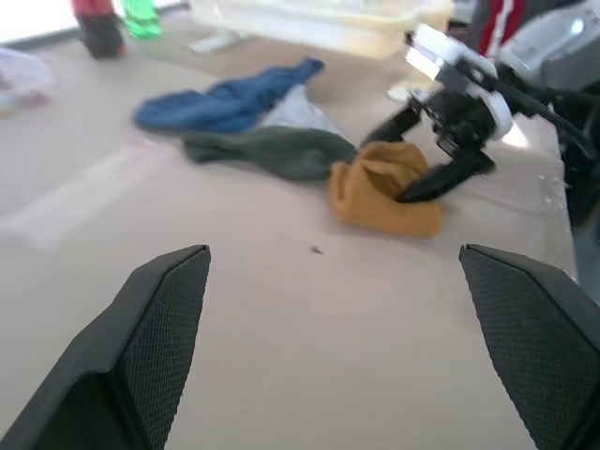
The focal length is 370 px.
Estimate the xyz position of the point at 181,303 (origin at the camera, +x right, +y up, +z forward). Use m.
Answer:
(-0.026, -0.017, 0.081)

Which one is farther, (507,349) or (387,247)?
(387,247)

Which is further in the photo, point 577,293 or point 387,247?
point 387,247

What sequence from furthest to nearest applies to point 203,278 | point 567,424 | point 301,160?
1. point 301,160
2. point 203,278
3. point 567,424

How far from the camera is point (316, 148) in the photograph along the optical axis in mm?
359

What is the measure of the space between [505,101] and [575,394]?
0.868 feet

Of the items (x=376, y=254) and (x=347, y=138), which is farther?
(x=347, y=138)

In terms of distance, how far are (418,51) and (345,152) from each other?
0.111 meters

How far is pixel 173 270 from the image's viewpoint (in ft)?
0.261

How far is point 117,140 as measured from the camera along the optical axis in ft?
1.292

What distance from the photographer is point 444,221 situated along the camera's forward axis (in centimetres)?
30.8

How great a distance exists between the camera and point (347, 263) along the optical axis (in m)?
0.266

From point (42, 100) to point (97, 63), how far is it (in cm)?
14.8

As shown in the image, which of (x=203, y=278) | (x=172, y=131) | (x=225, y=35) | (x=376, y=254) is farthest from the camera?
(x=225, y=35)

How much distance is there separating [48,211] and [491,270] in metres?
0.334

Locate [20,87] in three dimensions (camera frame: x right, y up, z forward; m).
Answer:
(-0.349, 0.176, 0.459)

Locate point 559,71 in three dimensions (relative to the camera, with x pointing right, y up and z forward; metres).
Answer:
(0.198, 0.120, 0.280)

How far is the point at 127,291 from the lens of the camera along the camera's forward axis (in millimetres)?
73

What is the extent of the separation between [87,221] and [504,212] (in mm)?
348

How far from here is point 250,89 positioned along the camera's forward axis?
17.95 inches

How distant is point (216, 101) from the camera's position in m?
0.430

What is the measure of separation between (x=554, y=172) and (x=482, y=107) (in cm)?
16.0

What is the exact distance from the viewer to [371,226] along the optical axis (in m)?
0.289
